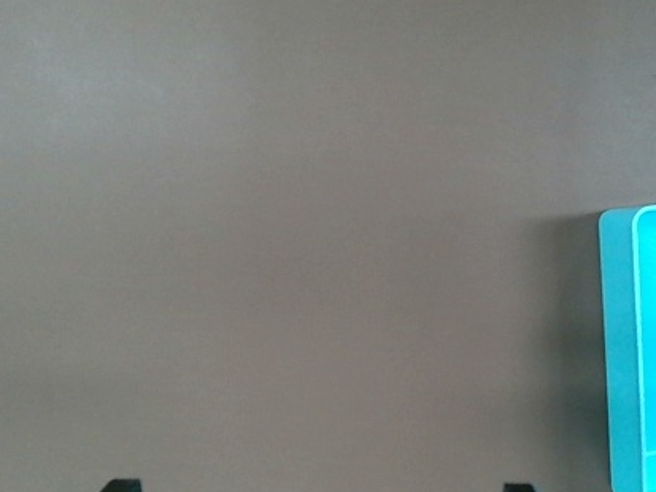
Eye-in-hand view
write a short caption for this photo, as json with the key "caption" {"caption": "a plain grey-brown surface with a bright blue container at the right edge"}
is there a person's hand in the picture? no, there's no hand in view.
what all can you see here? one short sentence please there's a bright blue container, a plain grey-brown surface and two dark gripper tips at the bottom edge.
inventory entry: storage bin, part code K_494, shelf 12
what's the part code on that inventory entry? the part code is K_494.
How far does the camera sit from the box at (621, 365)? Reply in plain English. The box at (621, 365) sits about 55.6 cm away.
